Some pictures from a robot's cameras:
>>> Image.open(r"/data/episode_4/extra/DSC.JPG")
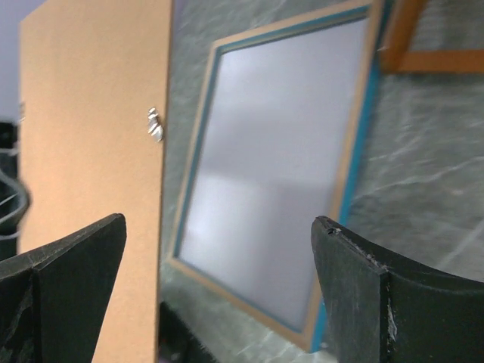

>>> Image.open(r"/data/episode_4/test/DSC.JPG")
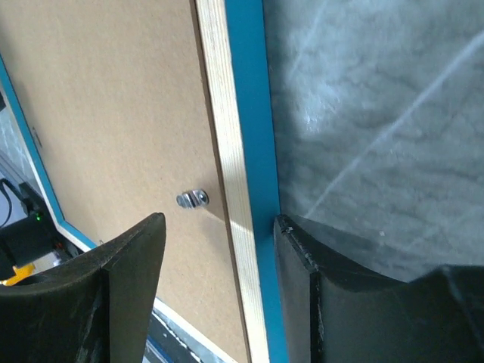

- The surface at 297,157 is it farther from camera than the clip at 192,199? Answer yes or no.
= No.
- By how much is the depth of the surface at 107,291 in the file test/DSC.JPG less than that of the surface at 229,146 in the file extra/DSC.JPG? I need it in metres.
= 0.495
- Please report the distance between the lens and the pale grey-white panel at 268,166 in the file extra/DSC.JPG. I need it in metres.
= 0.498
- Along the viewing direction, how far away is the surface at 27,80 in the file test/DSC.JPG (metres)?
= 0.289
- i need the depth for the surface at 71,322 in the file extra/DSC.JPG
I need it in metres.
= 0.097
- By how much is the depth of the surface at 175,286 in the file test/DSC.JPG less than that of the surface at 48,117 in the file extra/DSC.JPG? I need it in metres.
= 0.075
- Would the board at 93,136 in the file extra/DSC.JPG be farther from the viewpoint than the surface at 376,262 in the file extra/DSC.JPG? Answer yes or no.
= Yes.
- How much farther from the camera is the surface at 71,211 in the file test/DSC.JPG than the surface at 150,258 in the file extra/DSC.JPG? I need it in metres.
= 0.159
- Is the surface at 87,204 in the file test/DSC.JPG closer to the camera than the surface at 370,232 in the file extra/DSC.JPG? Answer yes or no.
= Yes.
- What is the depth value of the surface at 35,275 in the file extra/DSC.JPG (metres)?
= 0.079
